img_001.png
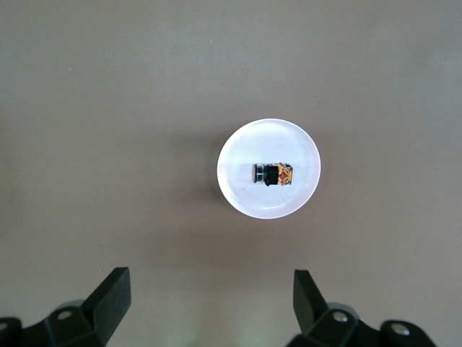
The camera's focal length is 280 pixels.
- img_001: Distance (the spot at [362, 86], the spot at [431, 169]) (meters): 0.21
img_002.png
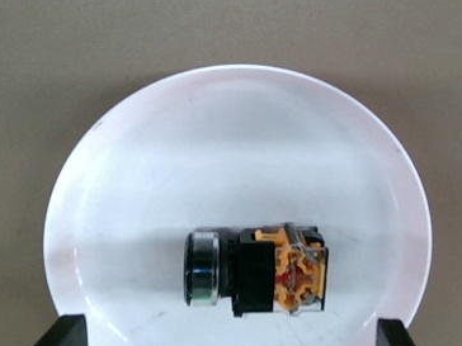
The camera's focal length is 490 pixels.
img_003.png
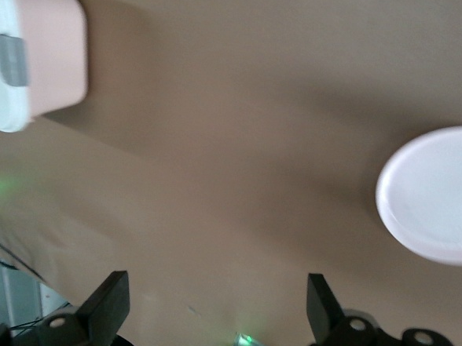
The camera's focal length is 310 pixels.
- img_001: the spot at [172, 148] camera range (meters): 0.50
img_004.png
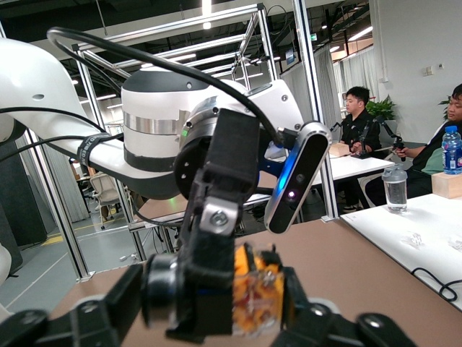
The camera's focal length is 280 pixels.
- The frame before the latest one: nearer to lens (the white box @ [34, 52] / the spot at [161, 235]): white box @ [34, 52]
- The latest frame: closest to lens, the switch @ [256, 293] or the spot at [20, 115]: switch @ [256, 293]
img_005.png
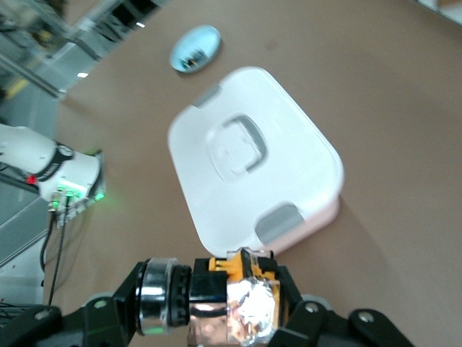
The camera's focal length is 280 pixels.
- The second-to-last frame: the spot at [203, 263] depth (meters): 0.13
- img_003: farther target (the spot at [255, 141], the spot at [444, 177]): spot at [255, 141]
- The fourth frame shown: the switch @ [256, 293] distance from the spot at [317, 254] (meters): 0.96
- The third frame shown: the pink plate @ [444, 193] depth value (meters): 0.39
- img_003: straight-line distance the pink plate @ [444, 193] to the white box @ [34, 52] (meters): 0.59
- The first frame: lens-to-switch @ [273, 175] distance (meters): 0.49
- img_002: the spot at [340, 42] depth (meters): 0.23
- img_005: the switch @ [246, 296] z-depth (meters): 0.12
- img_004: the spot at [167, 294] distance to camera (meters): 0.13
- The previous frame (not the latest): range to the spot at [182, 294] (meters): 0.13
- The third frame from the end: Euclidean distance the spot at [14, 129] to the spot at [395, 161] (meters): 0.55
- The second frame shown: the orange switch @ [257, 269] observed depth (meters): 0.23
